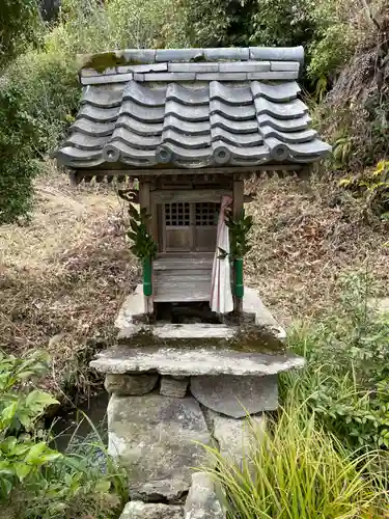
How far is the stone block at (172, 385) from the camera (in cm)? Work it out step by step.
Endpoints: (159, 386), (187, 386)
Physical size ≈ 21.5 cm
Size in the image = 187 − 159 = 28 px
Focal length ≈ 470 px
Depth = focal length × physical size ÷ size in the image = 470 × 21.5 ÷ 28 = 360.9 cm
